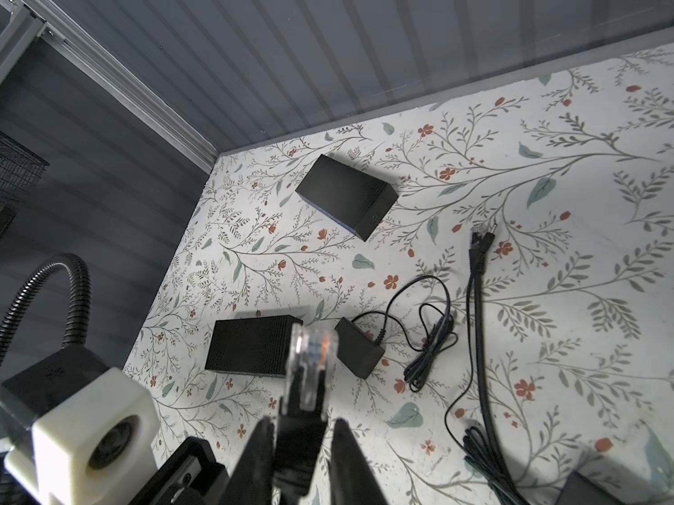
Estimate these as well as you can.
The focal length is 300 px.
What lateral correction lines the TCP up with the plug?
Answer:
Right 0.4 cm
how far is the switch in front of gripper along the direction its pointing
Answer:
About 32.0 cm
How far laterally do the gripper fingers have to travel to be aligned with the switch?
Answer:
Right 6.1 cm
